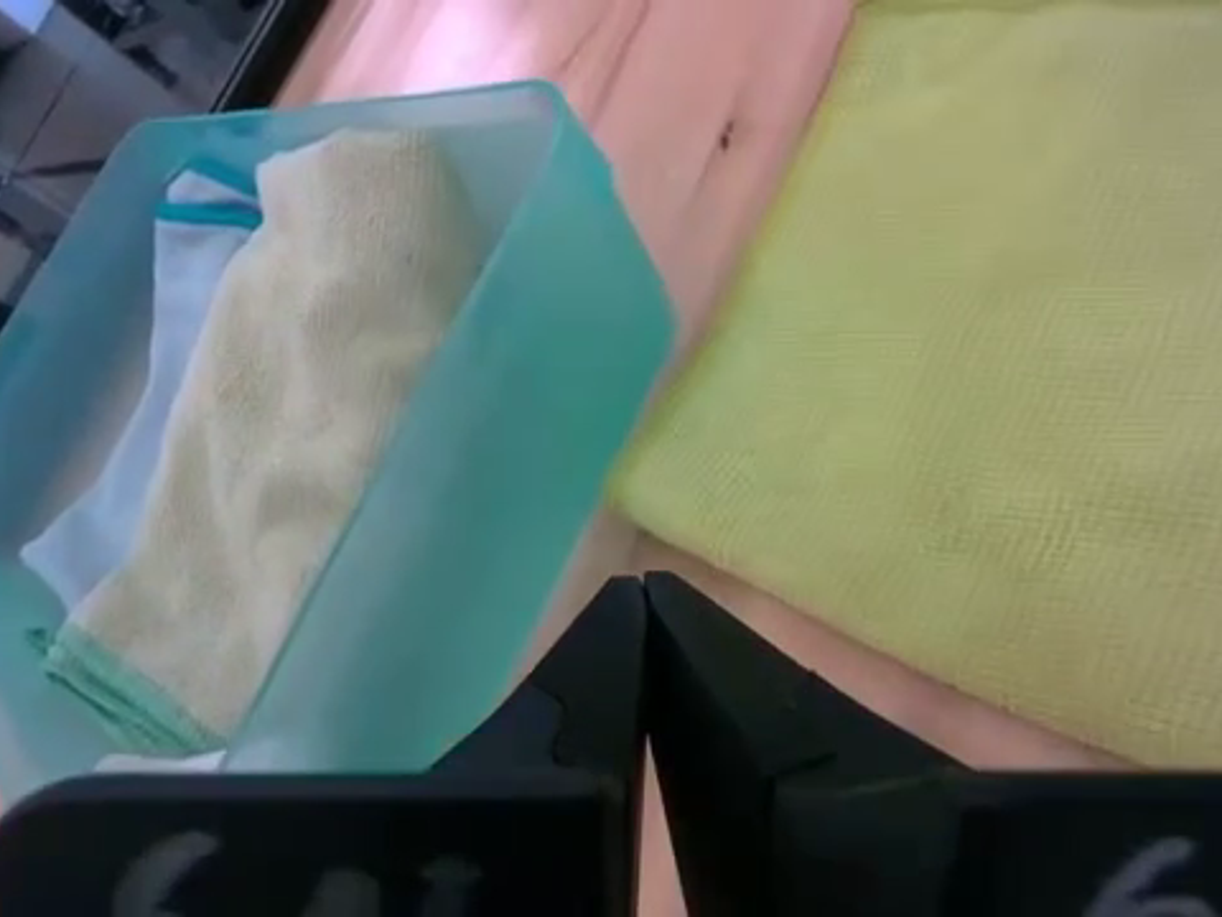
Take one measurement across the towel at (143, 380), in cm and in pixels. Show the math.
Physical span ≈ 16.0 cm
Endpoints: (58, 595), (223, 181)
Span in pixels = √((223 - 58)² + (595 - 181)²) = 446 px
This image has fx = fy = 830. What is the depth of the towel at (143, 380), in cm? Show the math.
Depth = focal length × physical span / span in pixels = 830 × 16.0 / 446 = 29.8 cm
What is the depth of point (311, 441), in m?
0.216
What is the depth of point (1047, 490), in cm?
14.6
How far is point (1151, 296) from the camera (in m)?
0.149
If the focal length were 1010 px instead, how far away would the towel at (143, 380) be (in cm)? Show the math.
Depth = focal length × physical span / span in pixels = 1010 × 16.0 / 446 = 36.2 cm
